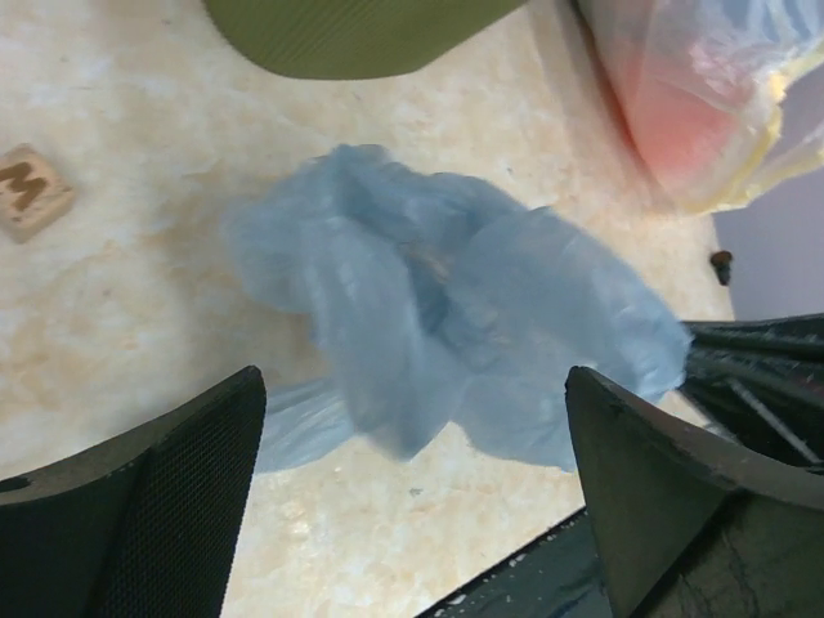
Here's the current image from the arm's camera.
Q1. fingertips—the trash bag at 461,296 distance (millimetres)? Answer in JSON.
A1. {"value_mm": 49}

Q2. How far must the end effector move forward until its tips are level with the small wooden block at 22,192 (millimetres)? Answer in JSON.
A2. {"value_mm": 115}

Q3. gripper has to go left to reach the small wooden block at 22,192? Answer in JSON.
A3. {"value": true}

